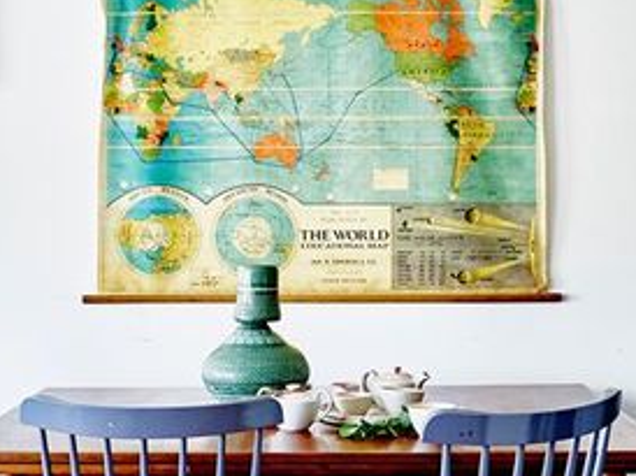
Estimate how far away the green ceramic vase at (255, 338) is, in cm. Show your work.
Opposite edges: (253, 264), (253, 396)
Real size ≈ 29.6 cm
Apparent size = 396 - 264 = 132 px
Focal length ≈ 1380 px
Distance = focal length · real size / apparent size = 1380 · 29.6 / 132 = 309.5 cm
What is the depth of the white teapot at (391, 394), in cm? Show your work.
Opposite edges: (363, 378), (428, 378)
Real size ≈ 14.3 cm
Apparent size = 428 - 363 = 65 px
Distance = focal length · real size / apparent size = 1380 · 14.3 / 65 = 303.6 cm
